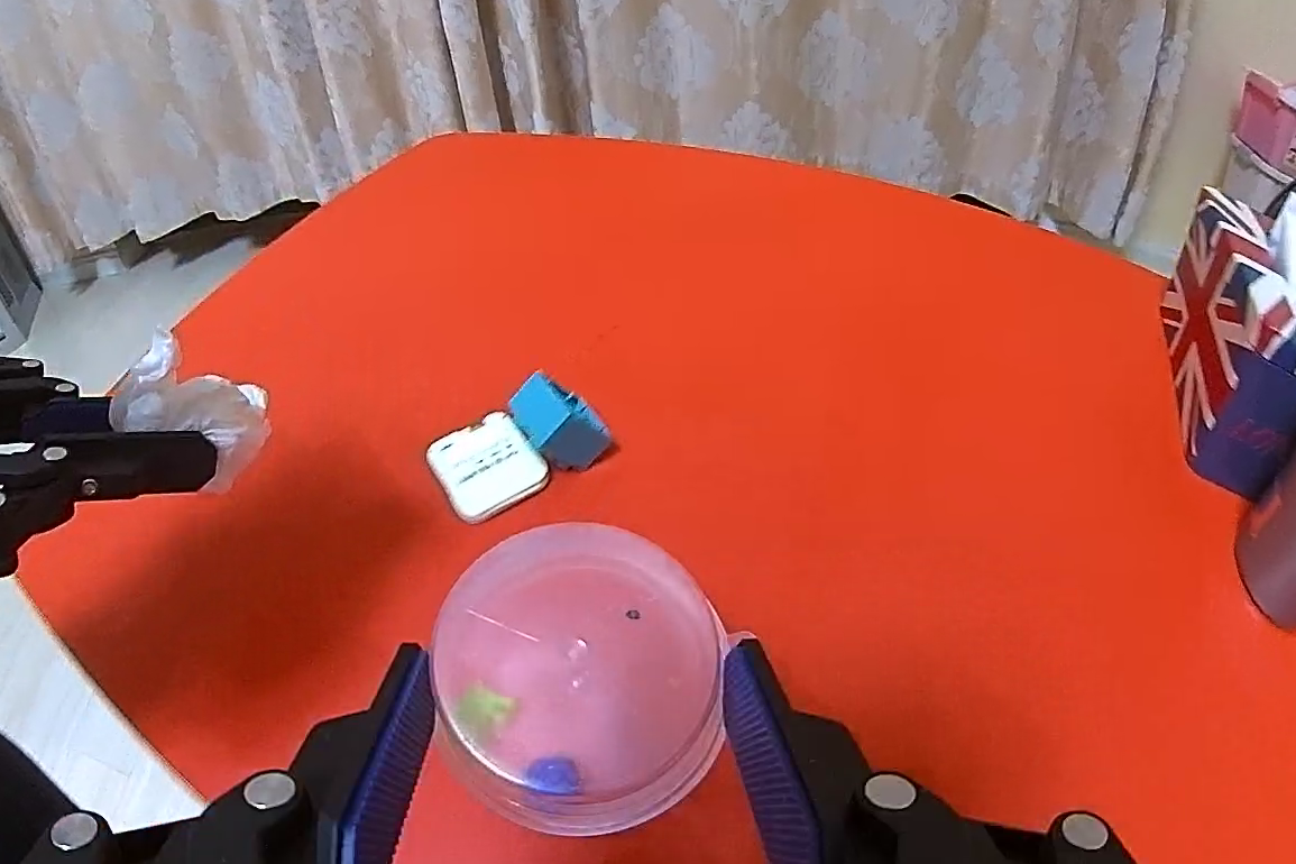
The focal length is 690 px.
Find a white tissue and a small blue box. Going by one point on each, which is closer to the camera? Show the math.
White tissue: pixel (216, 407), depth: about 17.3 cm
Small blue box: pixel (559, 423), depth: about 26.9 cm
Comparison: 17.3 < 26.9
Closer: white tissue
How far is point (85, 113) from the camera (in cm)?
111.8
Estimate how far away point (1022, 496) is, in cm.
25.4
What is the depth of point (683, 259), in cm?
38.8
